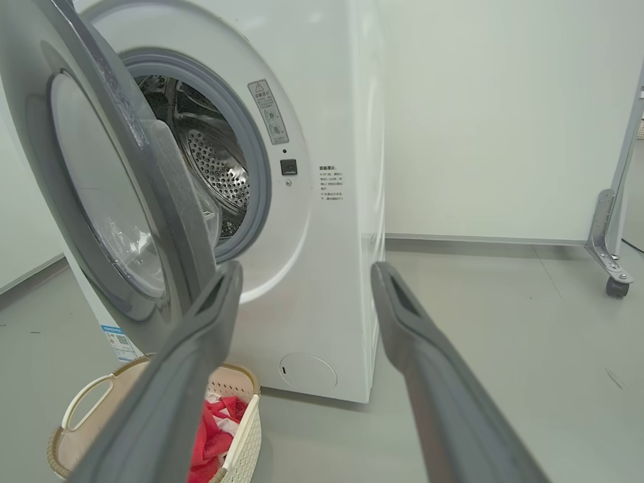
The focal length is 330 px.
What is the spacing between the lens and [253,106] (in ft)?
1.457

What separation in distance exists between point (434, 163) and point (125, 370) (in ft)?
3.136

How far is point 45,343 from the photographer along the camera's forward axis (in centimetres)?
86.8

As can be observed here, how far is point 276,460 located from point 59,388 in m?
0.590

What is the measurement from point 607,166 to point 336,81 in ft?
2.931

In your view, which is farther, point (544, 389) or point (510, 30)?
point (510, 30)

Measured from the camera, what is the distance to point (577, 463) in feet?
1.682

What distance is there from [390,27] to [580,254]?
0.908m

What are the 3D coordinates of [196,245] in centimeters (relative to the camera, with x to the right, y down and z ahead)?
(-10.5, 0.3, 26.5)

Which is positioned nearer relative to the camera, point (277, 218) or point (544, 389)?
point (277, 218)

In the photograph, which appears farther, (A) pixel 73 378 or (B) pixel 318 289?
(A) pixel 73 378

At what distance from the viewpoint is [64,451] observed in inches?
16.68

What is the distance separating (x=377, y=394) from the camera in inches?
26.15

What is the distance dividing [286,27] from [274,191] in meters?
0.201

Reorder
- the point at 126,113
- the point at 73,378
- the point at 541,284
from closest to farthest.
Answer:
the point at 126,113 → the point at 73,378 → the point at 541,284

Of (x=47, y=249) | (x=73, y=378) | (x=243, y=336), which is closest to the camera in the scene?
(x=243, y=336)

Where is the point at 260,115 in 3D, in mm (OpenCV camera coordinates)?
(-84, -168, 446)

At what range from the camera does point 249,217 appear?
51.0 cm

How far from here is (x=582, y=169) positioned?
3.043 feet

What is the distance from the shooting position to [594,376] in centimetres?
66.8

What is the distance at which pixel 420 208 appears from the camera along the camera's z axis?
42.43 inches

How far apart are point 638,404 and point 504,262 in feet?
1.779

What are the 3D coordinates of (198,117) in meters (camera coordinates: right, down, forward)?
(-0.191, -0.191, 0.502)
